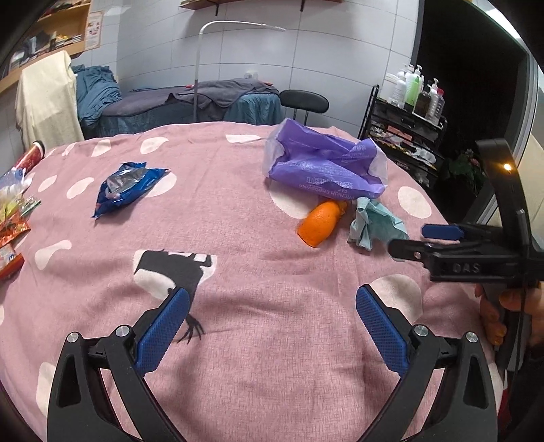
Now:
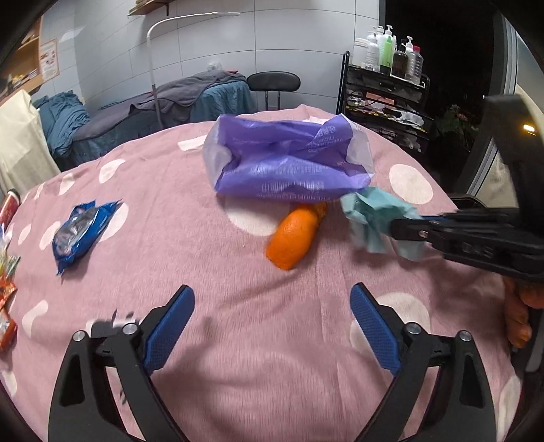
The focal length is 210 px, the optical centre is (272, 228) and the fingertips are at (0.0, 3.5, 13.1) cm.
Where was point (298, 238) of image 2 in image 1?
[325, 222]
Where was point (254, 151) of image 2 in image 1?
[302, 152]
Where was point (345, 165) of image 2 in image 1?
[367, 176]
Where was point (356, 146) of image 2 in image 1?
[377, 163]
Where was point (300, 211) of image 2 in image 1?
[328, 204]
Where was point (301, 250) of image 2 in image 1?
[326, 232]
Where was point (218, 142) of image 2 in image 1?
[276, 139]
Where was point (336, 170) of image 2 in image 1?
[361, 178]
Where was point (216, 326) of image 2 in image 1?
[262, 268]
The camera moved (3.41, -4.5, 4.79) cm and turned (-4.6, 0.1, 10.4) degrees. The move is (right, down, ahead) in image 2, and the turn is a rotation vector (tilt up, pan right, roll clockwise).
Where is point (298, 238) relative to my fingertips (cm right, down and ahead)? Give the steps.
Match in image 1: (325, 222)
Lens distortion: small
Without the rotation = (325, 222) rotated by (4.6, -0.1, -10.4) degrees = (322, 196)
Parallax in y = 196 - 238 = -42 px
Pixels from centre = 196 - 228 = -32 px
Depth = (focal length · move down - pixels from centre · move ahead) / parallax = (210 · (-4.5) - (-32) · 4.79) / (-42) = (-945 - (-153.28)) / (-42) = -791.72 / (-42) = 18.9 cm
Right of the camera = (x - centre x) · depth / focal length = (298 - 272) · 18.9 / 210 = 2.3 cm
Down from the camera = (y - centre y) · depth / focal length = (238 - 228) · 18.9 / 210 = 0.9 cm
From the fingertips = (right, down, depth) - fingertips = (2.3, 0.9, 18.9) - (0.0, 3.5, 13.1) = (2.3, -2.6, 5.8) cm
Between the fingers? no
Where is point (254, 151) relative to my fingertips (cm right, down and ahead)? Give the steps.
Match in image 1: (302, 152)
Lens distortion: too large to triangulate
Estimated depth ≈ 19.7 cm
Right of the camera ≈ -1.9 cm
Down from the camera ≈ -7.6 cm
From the fingertips = (right, down, depth) - fingertips = (-1.9, -7.6, 19.7) - (0.0, 3.5, 13.1) = (-1.9, -11.1, 6.6) cm
Between the fingers? no
